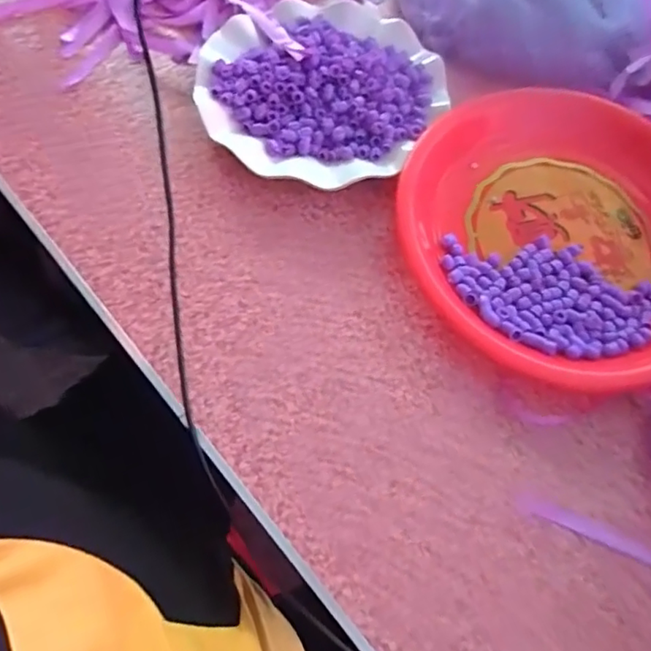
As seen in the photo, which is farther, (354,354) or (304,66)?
(304,66)

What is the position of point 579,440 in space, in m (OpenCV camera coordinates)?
(0.152, 0.069, 0.322)

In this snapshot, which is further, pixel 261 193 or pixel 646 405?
pixel 261 193

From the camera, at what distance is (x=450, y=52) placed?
45.1 centimetres

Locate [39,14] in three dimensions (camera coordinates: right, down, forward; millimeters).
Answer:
(-231, -253, 465)

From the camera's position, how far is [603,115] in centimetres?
40.2

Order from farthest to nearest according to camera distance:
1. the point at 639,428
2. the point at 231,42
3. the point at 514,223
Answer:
the point at 231,42
the point at 514,223
the point at 639,428

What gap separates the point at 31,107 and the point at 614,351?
1.456 ft

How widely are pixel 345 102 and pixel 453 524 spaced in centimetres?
29.5

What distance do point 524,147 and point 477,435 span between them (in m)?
0.22

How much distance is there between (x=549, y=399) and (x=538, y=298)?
66 millimetres

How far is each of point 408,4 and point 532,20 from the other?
0.343 ft

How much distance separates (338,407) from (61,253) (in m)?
0.21

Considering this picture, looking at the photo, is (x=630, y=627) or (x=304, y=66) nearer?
(x=630, y=627)

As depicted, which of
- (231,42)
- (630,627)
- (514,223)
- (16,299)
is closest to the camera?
(630,627)

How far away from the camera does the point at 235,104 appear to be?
40.3cm

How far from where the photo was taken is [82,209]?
386mm

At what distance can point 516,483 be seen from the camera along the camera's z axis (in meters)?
0.31

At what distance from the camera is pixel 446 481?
312 millimetres

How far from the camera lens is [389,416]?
0.33 m

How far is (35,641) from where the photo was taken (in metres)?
0.21

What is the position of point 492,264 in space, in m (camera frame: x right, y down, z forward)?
(0.111, -0.040, 0.362)

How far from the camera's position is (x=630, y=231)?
38.0 centimetres
